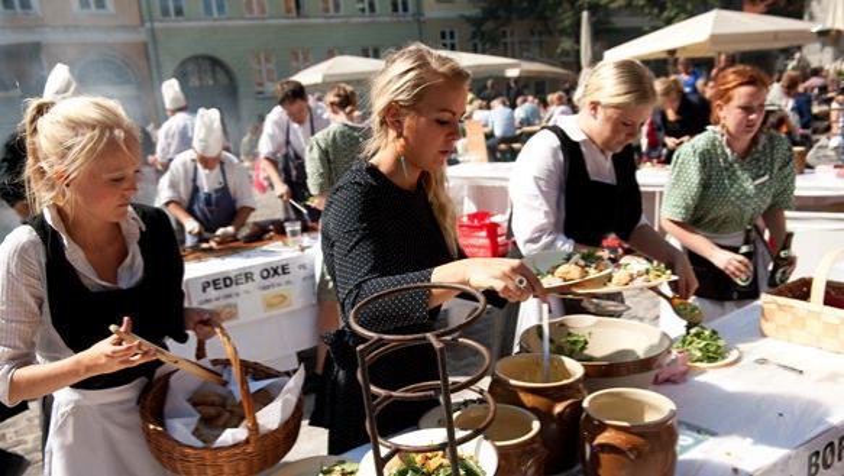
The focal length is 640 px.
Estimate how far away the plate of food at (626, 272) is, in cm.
184.7
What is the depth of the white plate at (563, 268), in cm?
188.6
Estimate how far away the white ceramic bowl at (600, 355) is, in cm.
157.3
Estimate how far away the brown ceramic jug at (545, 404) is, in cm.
125.7
